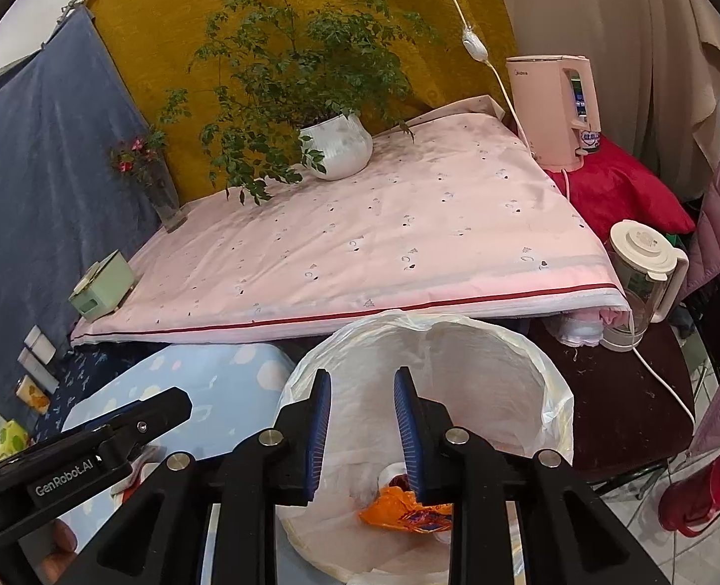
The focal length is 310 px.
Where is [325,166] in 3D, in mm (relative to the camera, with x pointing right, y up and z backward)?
(-73, 263, -605)

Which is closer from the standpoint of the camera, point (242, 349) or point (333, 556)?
point (333, 556)

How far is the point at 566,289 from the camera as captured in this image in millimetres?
237

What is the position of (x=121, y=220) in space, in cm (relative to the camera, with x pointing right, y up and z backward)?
(-95.0, 29.6, -93.7)

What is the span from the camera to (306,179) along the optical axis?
740 mm

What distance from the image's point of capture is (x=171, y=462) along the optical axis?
0.060 m

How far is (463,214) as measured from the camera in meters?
0.382

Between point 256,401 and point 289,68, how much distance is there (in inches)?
22.83

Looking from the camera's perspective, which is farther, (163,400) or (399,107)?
(399,107)

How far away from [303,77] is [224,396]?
1.727 ft

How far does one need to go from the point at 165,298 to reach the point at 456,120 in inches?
30.67

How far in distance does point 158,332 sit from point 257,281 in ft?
0.731

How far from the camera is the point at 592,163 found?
0.464m

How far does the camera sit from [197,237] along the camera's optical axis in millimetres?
744

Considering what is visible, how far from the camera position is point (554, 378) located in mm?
195

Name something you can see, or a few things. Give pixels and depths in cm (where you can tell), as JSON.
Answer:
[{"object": "orange wrapper", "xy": [400, 509], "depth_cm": 28.8}, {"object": "red bottle", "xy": [703, 486]}, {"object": "kettle", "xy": [644, 277]}, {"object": "white plastic bag", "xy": [549, 382], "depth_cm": 19.4}, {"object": "dark red scrunchie", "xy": [400, 481], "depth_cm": 32.7}]

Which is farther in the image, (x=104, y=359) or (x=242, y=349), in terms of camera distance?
(x=104, y=359)

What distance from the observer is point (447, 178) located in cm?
47.6
